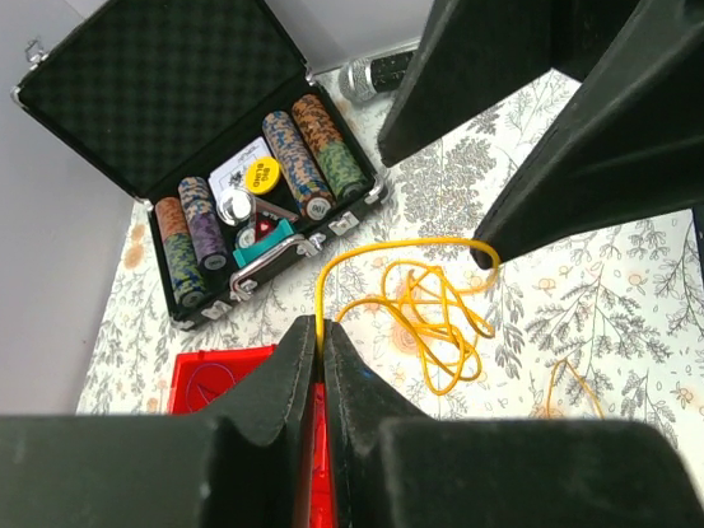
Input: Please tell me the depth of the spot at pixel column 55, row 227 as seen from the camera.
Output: 65.2 cm
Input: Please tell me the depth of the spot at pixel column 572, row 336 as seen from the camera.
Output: 42.3 cm
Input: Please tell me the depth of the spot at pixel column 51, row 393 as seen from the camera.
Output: 62.5 cm
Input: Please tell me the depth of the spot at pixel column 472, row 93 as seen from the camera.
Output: 19.5 cm
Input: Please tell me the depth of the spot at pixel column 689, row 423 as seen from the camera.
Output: 36.7 cm
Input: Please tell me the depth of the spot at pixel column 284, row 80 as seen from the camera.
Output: 64.2 cm
